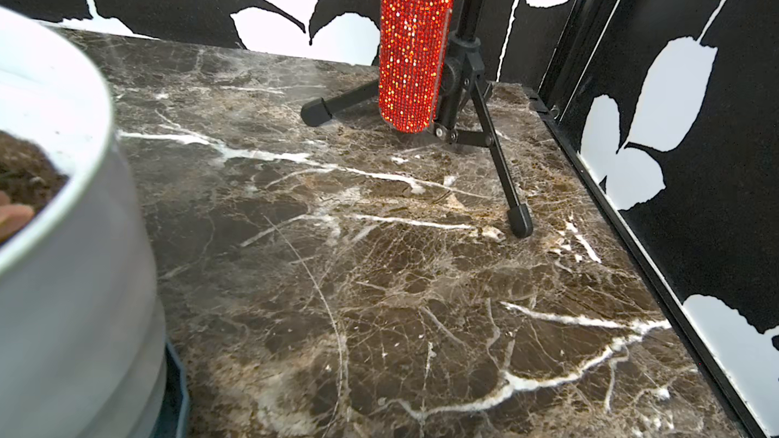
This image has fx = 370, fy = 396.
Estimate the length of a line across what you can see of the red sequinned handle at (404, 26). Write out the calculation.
Physical span ≈ 3.5 cm
Opposite edges: (381, 26), (447, 28)
Apparent span = √((447 − 381)² + (28 − 26)²) = 66 px
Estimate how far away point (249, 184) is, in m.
0.236
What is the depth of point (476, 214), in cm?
26.9
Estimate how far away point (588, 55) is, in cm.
42.5
